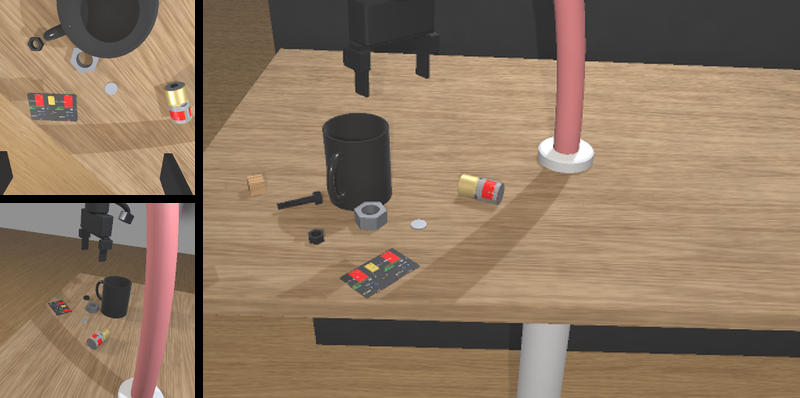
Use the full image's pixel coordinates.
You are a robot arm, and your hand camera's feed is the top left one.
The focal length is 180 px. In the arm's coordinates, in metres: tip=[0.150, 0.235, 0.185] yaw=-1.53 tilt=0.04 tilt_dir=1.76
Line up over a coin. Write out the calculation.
Coin: at (111, 88)
Where the gripper would land: (104, 73)
Offset right in the picture ≈ 0.013 m
Offset up in the picture ≈ -0.025 m
Picture right, in the arm's axes = (cos(yaw), sin(yaw)) = (cos(-1.53), sin(-1.53)) = (0.041, -0.999)
Picture up, in the arm's axes = (-sin(yaw), cos(yaw)) = (0.999, 0.041)
Move = offset right · picture right + offset up · picture up = 0.013 · (0.041, -0.999) + (-0.025) · (0.999, 0.041) = (-0.024, -0.014) m
New position = tip + move = (0.150, 0.235) + (-0.024, -0.014) = (0.126, 0.221) m
Distance to move = √((-0.024)² + (-0.014)²) = 0.028 m
Lined up before moving (within 0.02 m)? 0.028 ≥ 0.02, so no
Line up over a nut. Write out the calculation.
Nut: at (80, 65)
Where the gripper would land: (104, 73)
Offset right in the picture ≈ -0.036 m
Offset up in the picture ≈ 0.015 m
Picture right, in the arm's axes = (cos(yaw), sin(yaw)) = (cos(-1.53), sin(-1.53)) = (0.041, -0.999)
Picture up, in the arm's axes = (-sin(yaw), cos(yaw)) = (0.999, 0.041)
Move = offset right · picture right + offset up · picture up = -0.036 · (0.041, -0.999) + 0.015 · (0.999, 0.041) = (0.014, 0.037) m
New position = tip + move = (0.150, 0.235) + (0.014, 0.037) = (0.164, 0.272) m
Distance to move = √(0.014² + 0.037²) = 0.040 m
Lined up before moving (within 0.02 m)? 0.040 ≥ 0.02, so no
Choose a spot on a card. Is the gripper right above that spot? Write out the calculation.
Card: at (53, 106)
Where the gripper would land: (104, 73)
Offset right in the picture ≈ -0.090 m
Offset up in the picture ≈ -0.064 m
Picture right, in the arm's axes = (cos(yaw), sin(yaw)) = (cos(-1.53), sin(-1.53)) = (0.041, -0.999)
Picture up, in the arm's axes = (-sin(yaw), cos(yaw)) = (0.999, 0.041)
Move = offset right · picture right + offset up · picture up = -0.090 · (0.041, -0.999) + (-0.064) · (0.999, 0.041) = (-0.068, 0.087) m
New position = tip + move = (0.150, 0.235) + (-0.068, 0.087) = (0.082, 0.322) m
Distance to move = √((-0.068)² + 0.087²) = 0.110 m
Lined up (within 0.02 m)? 0.110 ≥ 0.02, so no
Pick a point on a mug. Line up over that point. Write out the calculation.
Mug: at (104, 25)
Where the gripper would land: (104, 73)
Offset right in the picture ≈ 0.000 m
Offset up in the picture ≈ 0.074 m
Picture right, in the arm's axes = (cos(yaw), sin(yaw)) = (cos(-1.53), sin(-1.53)) = (0.041, -0.999)
Picture up, in the arm's axes = (-sin(yaw), cos(yaw)) = (0.999, 0.041)
Move = offset right · picture right + offset up · picture up = 0.000 · (0.041, -0.999) + 0.074 · (0.999, 0.041) = (0.074, 0.003) m
New position = tip + move = (0.150, 0.235) + (0.074, 0.003) = (0.224, 0.238) m
Distance to move = √(0.074² + 0.003²) = 0.074 m
Lined up before moving (within 0.02 m)? 0.074 ≥ 0.02, so no
